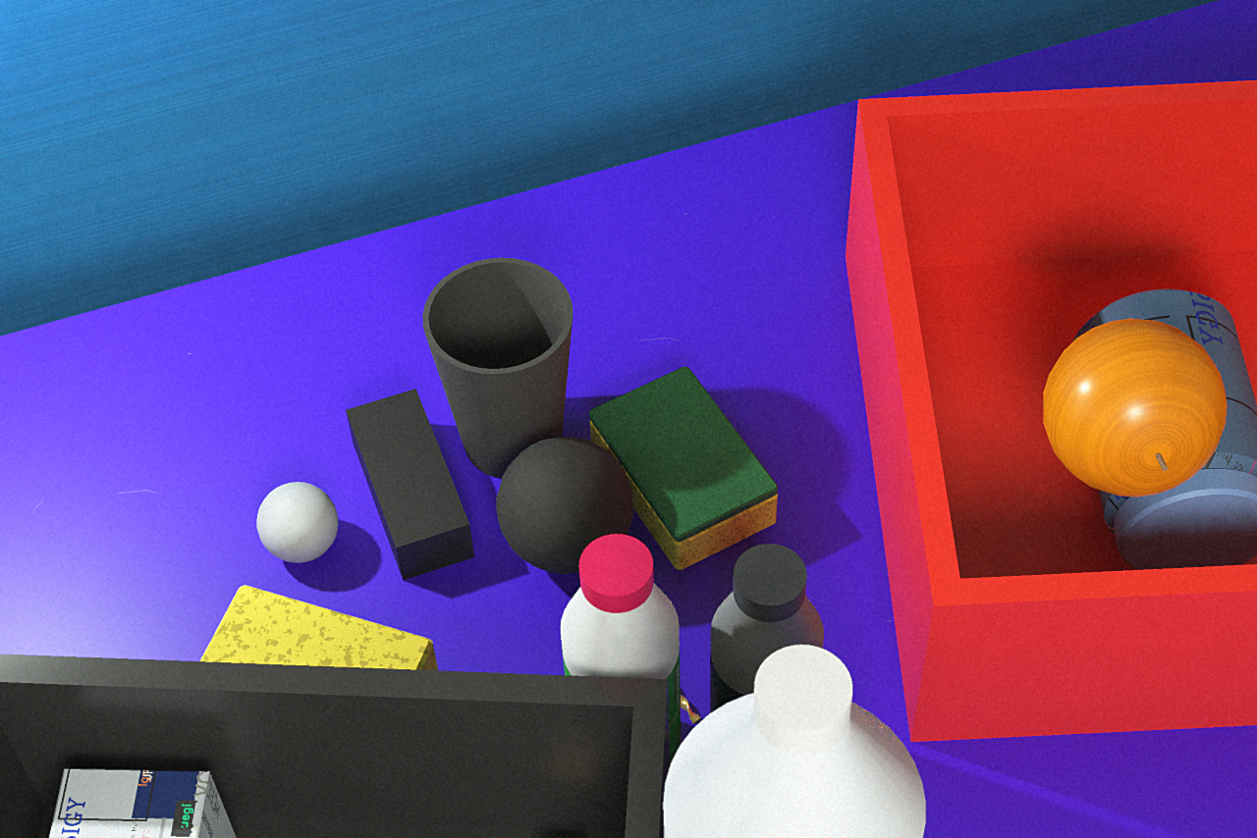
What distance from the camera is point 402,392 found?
1074 mm

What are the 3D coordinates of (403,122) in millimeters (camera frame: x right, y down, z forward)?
(-140, -185, 1313)

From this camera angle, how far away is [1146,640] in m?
0.914

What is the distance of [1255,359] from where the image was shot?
1105 millimetres

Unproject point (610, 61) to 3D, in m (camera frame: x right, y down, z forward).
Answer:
(-0.011, -0.226, 1.333)

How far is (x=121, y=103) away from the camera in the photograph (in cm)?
122.5

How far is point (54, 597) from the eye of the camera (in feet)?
3.415

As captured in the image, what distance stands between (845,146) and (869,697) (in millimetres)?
359

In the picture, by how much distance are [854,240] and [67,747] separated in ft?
1.557

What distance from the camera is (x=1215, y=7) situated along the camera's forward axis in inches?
50.02

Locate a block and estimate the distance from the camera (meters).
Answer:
[410,484], 1.040 meters

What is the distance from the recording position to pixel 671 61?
4.435 ft

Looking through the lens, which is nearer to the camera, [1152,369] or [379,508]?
[1152,369]

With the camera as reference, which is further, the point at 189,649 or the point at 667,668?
the point at 189,649

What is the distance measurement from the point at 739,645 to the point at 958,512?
21.7 cm

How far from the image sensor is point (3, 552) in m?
1.058

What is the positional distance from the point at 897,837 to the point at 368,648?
36.0cm

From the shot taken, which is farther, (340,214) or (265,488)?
(340,214)
